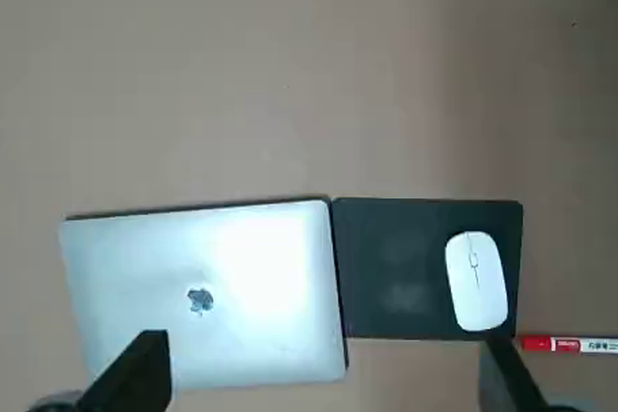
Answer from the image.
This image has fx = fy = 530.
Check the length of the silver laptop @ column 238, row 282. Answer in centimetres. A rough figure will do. I'd put the silver laptop @ column 238, row 282 at 30 centimetres.
